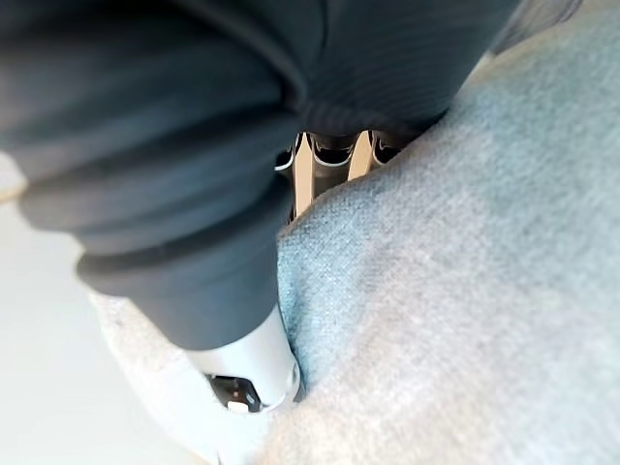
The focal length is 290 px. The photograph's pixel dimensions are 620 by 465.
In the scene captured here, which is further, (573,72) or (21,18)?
(573,72)

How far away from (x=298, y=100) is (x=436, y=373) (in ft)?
0.225

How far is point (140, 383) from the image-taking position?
10.4 centimetres

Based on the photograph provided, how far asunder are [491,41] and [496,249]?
4.6 cm

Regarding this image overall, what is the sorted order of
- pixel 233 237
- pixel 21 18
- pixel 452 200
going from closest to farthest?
pixel 21 18 < pixel 233 237 < pixel 452 200

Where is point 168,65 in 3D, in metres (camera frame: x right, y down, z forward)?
(-0.017, -0.023, 0.037)

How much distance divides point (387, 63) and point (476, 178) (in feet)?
0.125

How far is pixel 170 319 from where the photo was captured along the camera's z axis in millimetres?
63

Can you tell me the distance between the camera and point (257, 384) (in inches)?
3.23

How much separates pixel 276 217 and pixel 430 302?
0.046m

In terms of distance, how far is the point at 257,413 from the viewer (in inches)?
3.48

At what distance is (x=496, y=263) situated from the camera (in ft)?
0.228

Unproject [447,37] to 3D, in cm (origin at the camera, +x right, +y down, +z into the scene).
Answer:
(2.8, -4.0, 5.6)

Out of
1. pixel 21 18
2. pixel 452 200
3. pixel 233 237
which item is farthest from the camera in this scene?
pixel 452 200

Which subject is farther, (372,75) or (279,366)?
(279,366)

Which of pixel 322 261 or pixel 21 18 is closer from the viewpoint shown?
pixel 21 18

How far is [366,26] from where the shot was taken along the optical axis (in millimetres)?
51

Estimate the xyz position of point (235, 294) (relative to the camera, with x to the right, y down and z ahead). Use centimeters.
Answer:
(-1.5, 1.1, 6.4)

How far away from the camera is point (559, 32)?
2.90 inches

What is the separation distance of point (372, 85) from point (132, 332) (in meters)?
0.102

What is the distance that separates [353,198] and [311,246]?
2.0cm

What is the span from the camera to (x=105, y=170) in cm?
4.1

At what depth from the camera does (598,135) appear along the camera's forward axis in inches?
2.37
